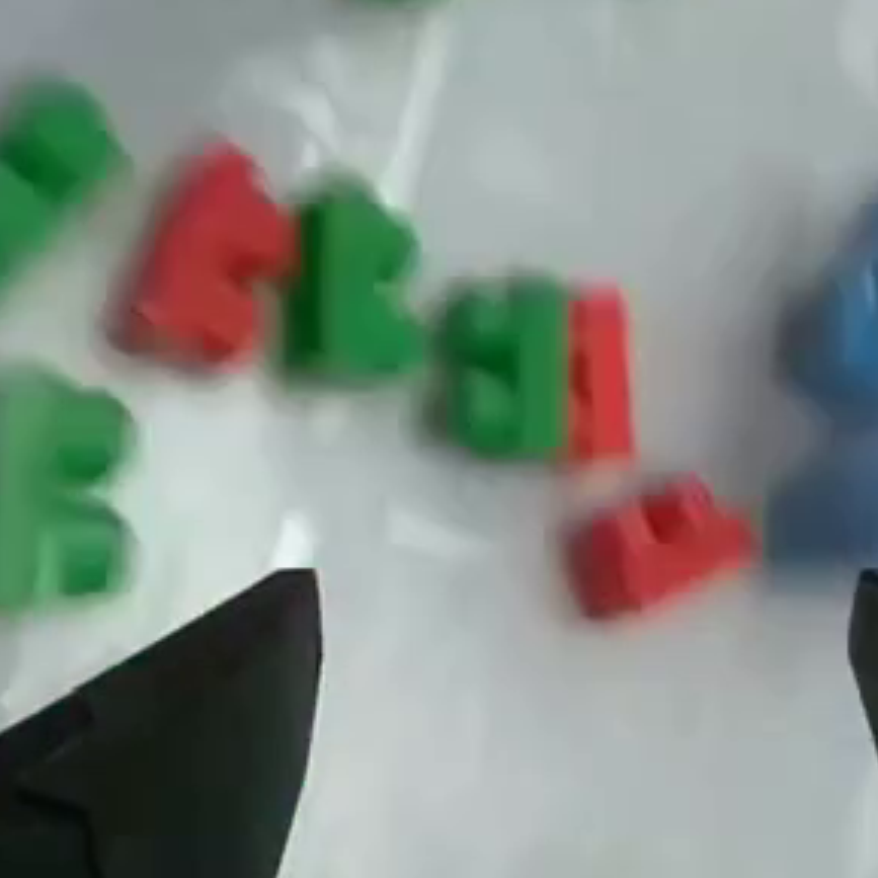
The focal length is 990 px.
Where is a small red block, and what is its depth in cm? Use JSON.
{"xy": [600, 317], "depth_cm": 35.5}
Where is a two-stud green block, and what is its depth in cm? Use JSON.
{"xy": [4, 195], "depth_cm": 25.4}
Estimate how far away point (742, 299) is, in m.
0.434
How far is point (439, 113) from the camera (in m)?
0.372
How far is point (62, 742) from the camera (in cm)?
6.6
